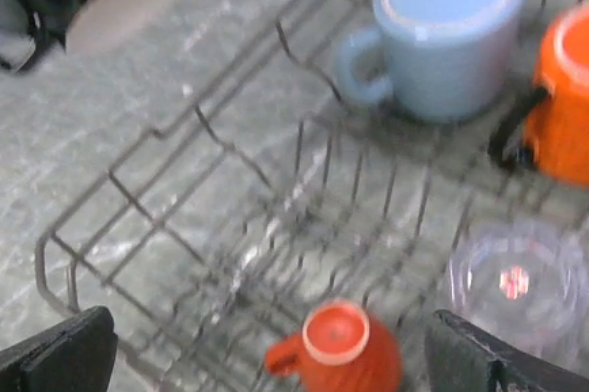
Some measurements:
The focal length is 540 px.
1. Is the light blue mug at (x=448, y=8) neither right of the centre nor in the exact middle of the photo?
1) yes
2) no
2
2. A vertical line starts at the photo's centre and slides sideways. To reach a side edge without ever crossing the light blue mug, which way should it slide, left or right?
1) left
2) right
1
